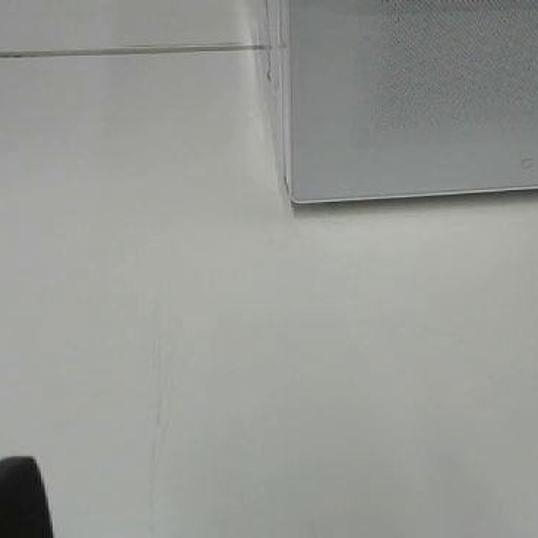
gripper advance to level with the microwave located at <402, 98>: 37.5 cm.
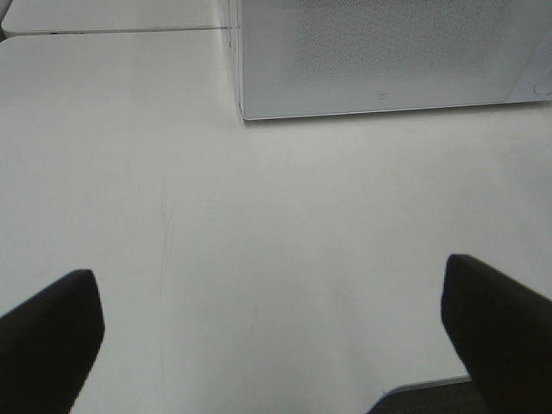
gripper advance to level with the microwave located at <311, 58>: 40.4 cm.
